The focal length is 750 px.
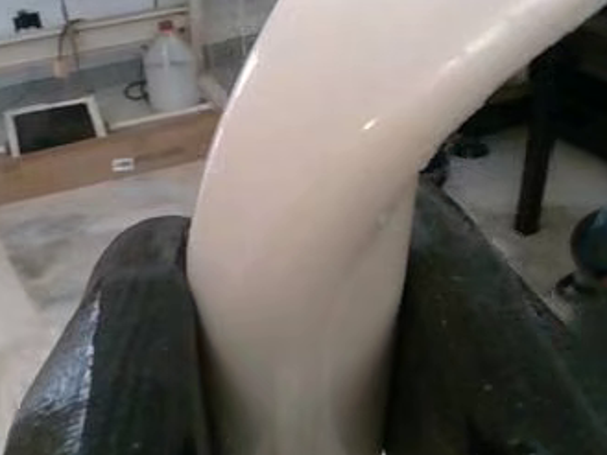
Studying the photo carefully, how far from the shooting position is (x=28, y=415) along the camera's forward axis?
0.062m

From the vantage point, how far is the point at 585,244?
1.064 meters

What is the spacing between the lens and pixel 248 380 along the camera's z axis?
0.070 meters

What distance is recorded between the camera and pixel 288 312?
0.064 m

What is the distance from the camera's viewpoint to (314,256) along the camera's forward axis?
0.061 meters

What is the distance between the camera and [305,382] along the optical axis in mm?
69

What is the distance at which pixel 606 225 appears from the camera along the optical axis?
108.5 centimetres

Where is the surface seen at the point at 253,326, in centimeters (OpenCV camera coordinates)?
(-0.5, 0.9, 6.6)

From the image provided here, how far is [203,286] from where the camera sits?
6.8 cm

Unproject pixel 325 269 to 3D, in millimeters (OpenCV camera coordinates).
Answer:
(2, 3, 62)

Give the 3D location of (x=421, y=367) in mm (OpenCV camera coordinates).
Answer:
(10, 12, 68)

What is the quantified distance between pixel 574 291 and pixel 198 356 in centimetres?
103.9

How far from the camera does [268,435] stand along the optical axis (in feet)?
0.244
